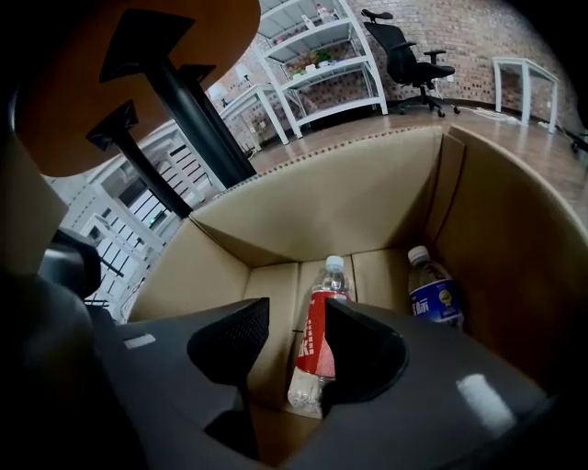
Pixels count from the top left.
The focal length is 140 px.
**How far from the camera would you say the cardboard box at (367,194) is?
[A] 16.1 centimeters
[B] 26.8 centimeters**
[A]

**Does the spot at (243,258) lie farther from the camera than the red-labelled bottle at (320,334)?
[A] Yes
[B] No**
[A]

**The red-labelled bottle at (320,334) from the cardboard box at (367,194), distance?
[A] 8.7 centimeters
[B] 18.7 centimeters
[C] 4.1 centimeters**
[B]

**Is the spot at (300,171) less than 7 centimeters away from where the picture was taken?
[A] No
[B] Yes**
[A]

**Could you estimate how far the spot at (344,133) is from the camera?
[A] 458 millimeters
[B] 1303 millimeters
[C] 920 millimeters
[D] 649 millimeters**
[C]

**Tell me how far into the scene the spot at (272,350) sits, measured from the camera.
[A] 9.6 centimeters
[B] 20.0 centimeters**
[B]

